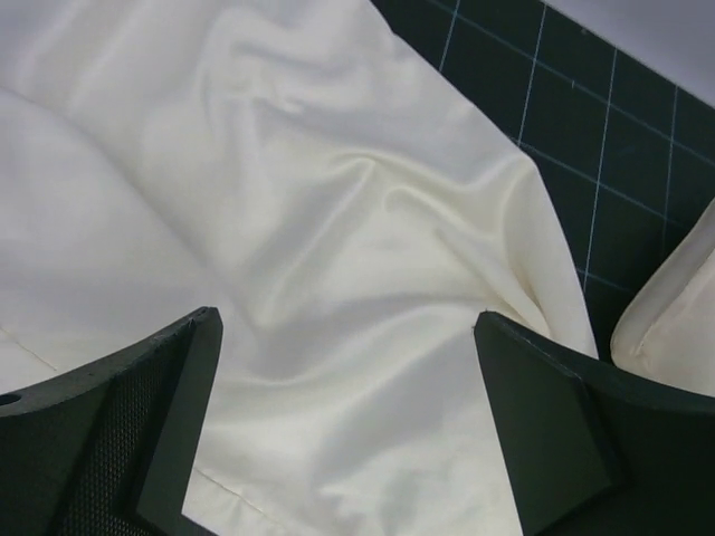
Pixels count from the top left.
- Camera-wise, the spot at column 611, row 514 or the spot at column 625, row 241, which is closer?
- It looks like the spot at column 611, row 514 is nearer.
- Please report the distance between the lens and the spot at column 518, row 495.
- Roughly 11.5 cm from the viewpoint.
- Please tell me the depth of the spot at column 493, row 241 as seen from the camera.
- 39.4 cm, roughly.
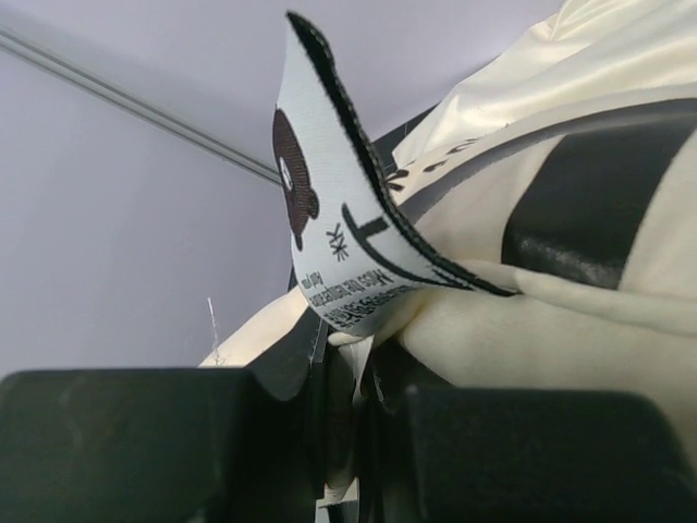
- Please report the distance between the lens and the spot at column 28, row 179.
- Roughly 73.4 cm from the viewpoint.
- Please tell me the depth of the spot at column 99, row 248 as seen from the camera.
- 77.7 cm, roughly.
